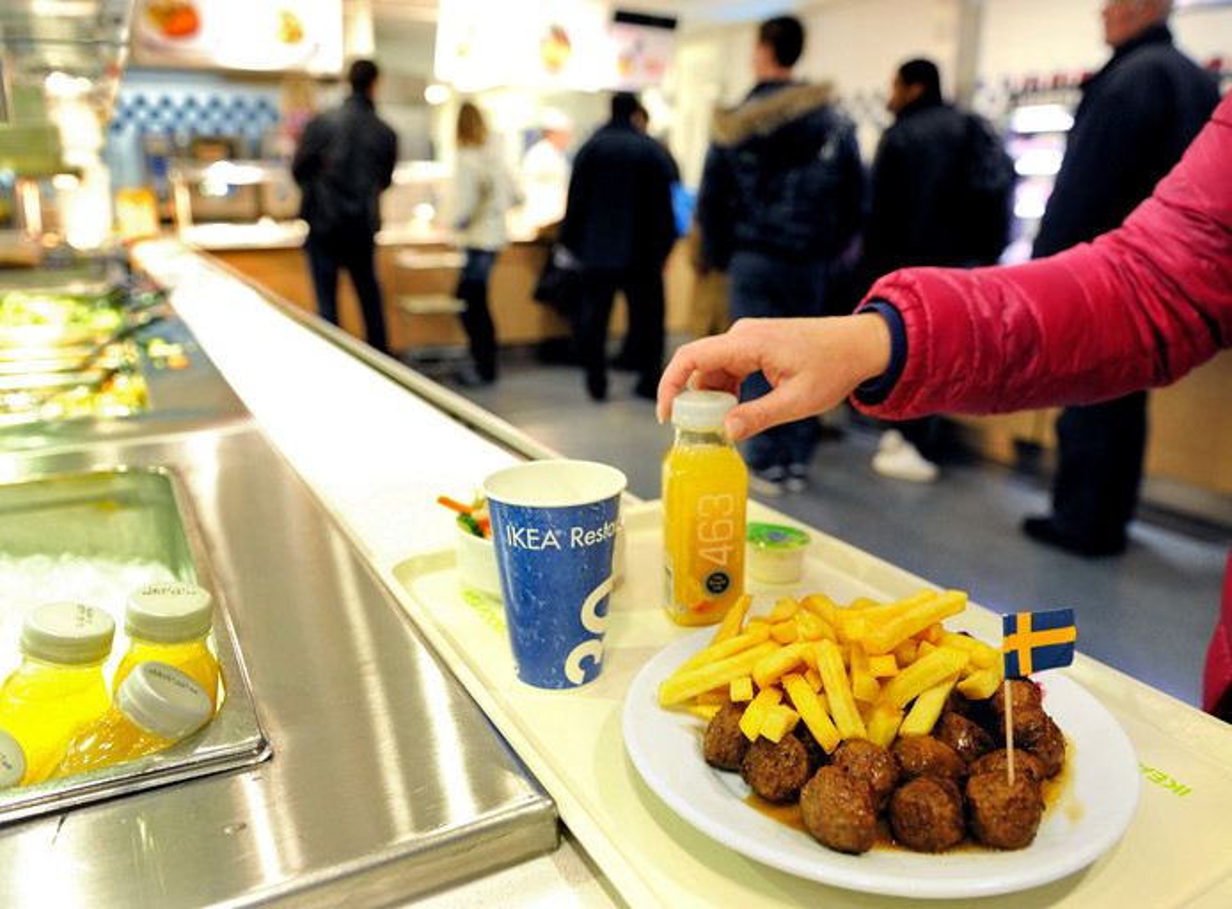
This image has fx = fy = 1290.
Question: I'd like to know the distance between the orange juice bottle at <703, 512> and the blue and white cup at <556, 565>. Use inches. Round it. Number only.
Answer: 5

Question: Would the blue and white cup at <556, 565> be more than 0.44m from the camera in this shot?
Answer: yes

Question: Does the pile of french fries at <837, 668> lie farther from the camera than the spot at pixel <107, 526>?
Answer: no

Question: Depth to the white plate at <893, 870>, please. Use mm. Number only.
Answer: 548

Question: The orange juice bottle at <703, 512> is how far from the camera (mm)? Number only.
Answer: 783

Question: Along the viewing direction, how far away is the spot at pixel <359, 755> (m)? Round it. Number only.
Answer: 0.65

